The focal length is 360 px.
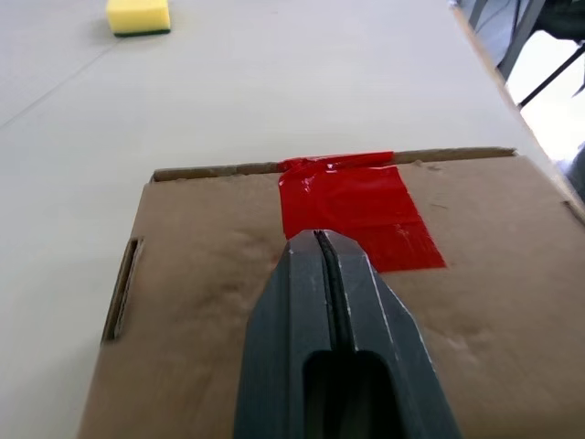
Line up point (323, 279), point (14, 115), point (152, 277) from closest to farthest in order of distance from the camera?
point (323, 279)
point (152, 277)
point (14, 115)

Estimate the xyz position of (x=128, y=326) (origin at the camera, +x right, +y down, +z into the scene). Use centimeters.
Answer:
(-4.3, 2.8, 9.5)

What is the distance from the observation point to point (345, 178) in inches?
5.16

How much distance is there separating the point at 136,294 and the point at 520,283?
11.0cm

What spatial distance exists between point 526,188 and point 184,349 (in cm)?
12.7

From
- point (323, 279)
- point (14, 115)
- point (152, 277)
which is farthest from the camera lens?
point (14, 115)

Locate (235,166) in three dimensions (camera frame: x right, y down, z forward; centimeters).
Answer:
(-2.2, -2.1, 13.9)

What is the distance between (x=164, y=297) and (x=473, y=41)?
385 mm

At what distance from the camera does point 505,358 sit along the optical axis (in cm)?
8.9

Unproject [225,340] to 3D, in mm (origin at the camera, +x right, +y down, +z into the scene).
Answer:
(-17, 30, 90)

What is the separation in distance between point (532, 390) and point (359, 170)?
3.29 inches

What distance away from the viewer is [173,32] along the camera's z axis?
363 millimetres

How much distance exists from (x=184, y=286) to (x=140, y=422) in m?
0.035

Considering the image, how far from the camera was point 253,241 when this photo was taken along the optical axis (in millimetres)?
112

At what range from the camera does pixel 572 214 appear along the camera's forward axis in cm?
12.0

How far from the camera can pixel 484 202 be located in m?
0.125

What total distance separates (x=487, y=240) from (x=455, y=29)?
1.140 feet

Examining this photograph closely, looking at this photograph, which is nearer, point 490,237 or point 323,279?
point 323,279

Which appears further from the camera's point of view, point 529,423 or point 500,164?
point 500,164

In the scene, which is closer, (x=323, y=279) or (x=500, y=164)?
(x=323, y=279)

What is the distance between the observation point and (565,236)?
0.115m

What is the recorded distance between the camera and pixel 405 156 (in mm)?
143

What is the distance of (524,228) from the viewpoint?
0.118m
